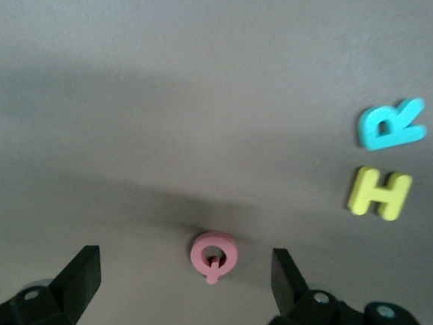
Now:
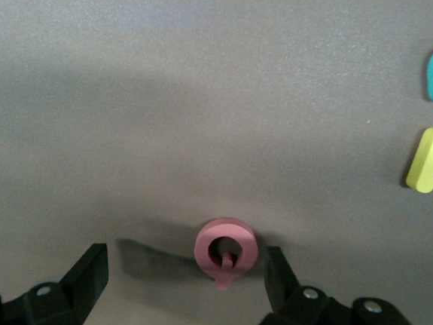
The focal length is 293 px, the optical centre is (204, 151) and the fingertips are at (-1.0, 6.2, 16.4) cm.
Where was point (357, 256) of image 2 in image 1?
[312, 259]
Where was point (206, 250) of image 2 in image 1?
[199, 254]
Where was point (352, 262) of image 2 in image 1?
[308, 264]
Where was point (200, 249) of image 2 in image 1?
[195, 253]
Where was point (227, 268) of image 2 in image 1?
[215, 268]
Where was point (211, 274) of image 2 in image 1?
[202, 272]
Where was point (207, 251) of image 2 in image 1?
[200, 255]
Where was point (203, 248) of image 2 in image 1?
[197, 253]
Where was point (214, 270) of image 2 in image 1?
[205, 269]
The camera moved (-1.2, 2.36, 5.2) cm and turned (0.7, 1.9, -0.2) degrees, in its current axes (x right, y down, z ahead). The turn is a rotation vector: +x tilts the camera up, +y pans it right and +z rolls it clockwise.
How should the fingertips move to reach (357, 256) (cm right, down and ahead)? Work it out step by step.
In image 1: (312, 259)
Lens distortion: small
Without the rotation = (312, 259) rotated by (-0.7, -1.9, 0.2) degrees = (301, 262)
Disparity in x = 301 - 357 = -56 px
Pixels from centre = 301 - 204 = 97 px
Depth = (focal length × move right - pixels from centre × move ahead) / disparity = (293 × (-1.2) - 97 × 5.2) / (-56) = (-351.6 - 504.4) / (-56) = -856 / (-56) = 15.3 cm
Right of the camera = (x - centre x) × depth / focal length = (357 - 204) × 15.3 / 293 = 8.0 cm
Down from the camera = (y - centre y) × depth / focal length = (256 - 151) × 15.3 / 293 = 5.5 cm
Offset = (right, down, depth) - fingertips = (8.0, 5.5, 15.3) - (-1.0, 6.2, 16.4) = (9.0, -0.7, -1.1) cm
Would the fingertips close on that exact spot? no
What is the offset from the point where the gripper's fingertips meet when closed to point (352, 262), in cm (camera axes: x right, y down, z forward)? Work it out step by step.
In image 1: (308, 264)
Lens distortion: small
Without the rotation = (308, 264) rotated by (-0.7, -1.9, 0.2) degrees = (297, 267)
Disparity in x = 297 - 352 = -55 px
Pixels from centre = 297 - 204 = 93 px
Depth = (focal length × move right - pixels from centre × move ahead) / disparity = (293 × (-1.2) - 93 × 5.2) / (-55) = (-351.6 - 483.6) / (-55) = -835.2 / (-55) = 15.2 cm
Right of the camera = (x - centre x) × depth / focal length = (352 - 204) × 15.2 / 293 = 7.7 cm
Down from the camera = (y - centre y) × depth / focal length = (262 - 151) × 15.2 / 293 = 5.8 cm
Offset = (right, down, depth) - fingertips = (7.7, 5.8, 15.2) - (-1.0, 6.2, 16.4) = (8.7, -0.4, -1.2) cm
Would the fingertips close on that exact spot? no
